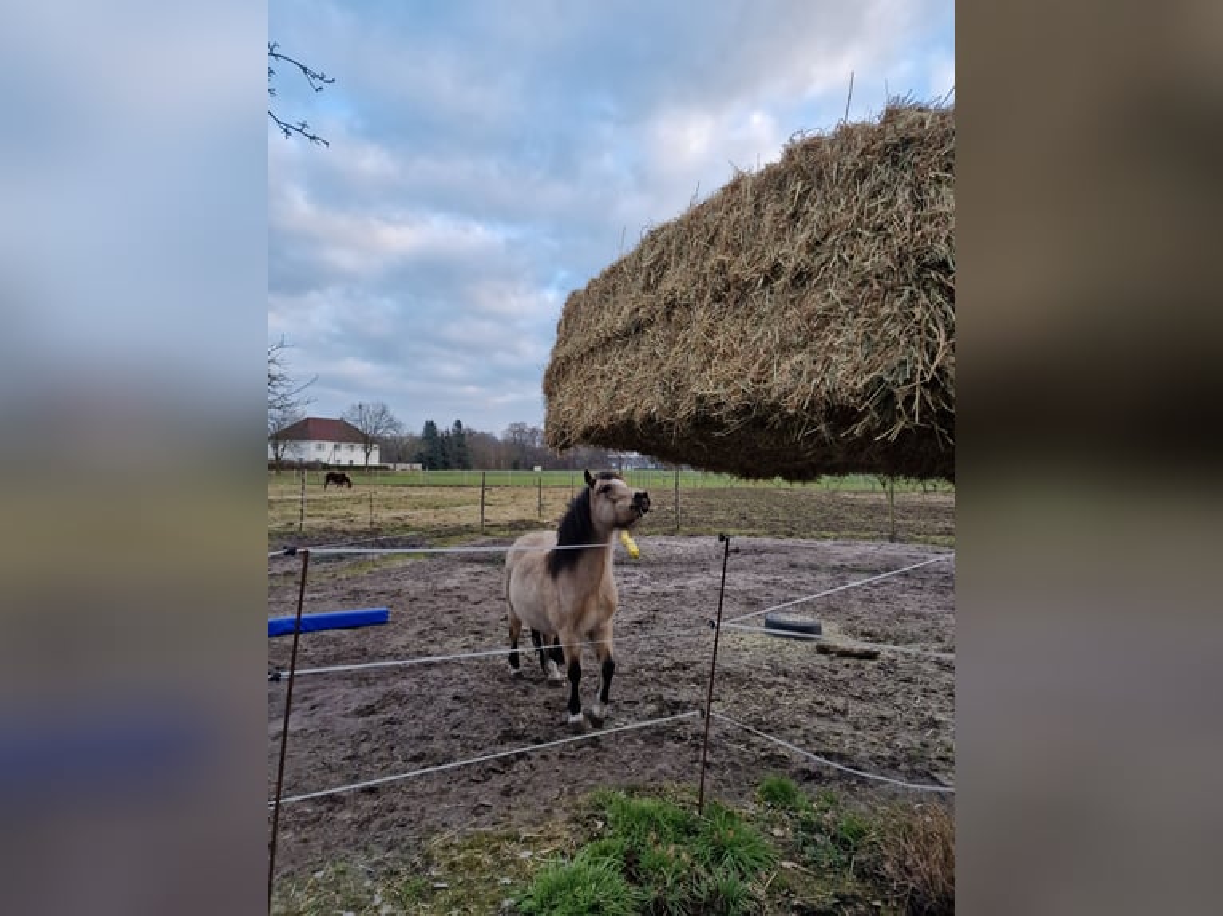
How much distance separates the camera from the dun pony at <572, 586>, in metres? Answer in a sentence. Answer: The distance between the lens and the dun pony at <572, 586> is 3.464 metres.
